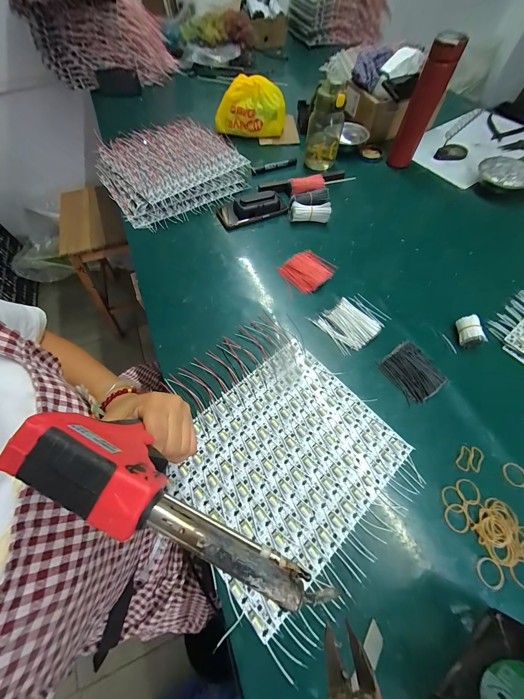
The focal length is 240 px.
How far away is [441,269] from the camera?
19.98 inches

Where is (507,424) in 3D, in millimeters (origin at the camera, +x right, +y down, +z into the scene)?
(380, 116, 370)

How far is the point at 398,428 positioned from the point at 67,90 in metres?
1.433

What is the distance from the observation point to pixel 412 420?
37.1 cm

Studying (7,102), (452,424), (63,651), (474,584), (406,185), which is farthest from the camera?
(7,102)

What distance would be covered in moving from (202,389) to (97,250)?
29.32 inches

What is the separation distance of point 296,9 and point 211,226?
1.021 meters

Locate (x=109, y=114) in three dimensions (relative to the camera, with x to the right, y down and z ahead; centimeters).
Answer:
(-53.7, -82.9, 84.5)

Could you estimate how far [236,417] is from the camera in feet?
1.193

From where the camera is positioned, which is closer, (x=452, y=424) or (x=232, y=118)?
(x=452, y=424)

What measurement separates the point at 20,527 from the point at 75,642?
0.123 meters

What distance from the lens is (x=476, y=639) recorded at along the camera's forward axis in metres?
0.261

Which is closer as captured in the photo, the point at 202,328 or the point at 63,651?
the point at 63,651

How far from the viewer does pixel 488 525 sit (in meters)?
0.305

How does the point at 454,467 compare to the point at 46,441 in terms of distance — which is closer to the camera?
the point at 46,441

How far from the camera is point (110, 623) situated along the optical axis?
33.0 cm

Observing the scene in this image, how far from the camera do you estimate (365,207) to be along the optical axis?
2.070ft

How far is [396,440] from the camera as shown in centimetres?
35.2

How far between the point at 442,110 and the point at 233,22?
0.832 metres

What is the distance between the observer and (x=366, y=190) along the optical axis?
636 millimetres

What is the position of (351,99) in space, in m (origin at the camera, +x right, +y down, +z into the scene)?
(0.250, -0.693, 0.665)

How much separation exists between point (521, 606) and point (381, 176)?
84.9 cm

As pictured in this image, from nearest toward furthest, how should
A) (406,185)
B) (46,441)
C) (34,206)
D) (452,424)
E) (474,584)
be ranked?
(46,441) < (474,584) < (452,424) < (406,185) < (34,206)
